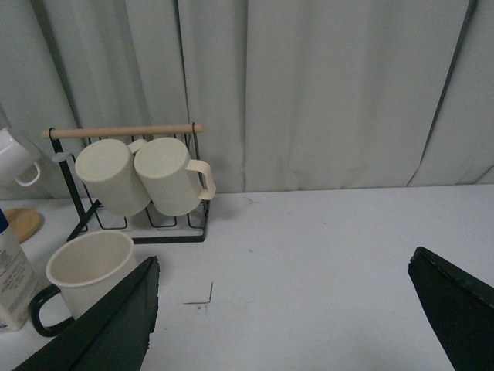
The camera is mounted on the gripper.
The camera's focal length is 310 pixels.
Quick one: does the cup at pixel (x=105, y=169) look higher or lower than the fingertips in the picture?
higher
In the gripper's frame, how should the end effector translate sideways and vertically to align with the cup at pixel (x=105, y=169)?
left 20 cm, down 11 cm
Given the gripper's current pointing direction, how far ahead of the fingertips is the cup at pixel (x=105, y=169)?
29 cm
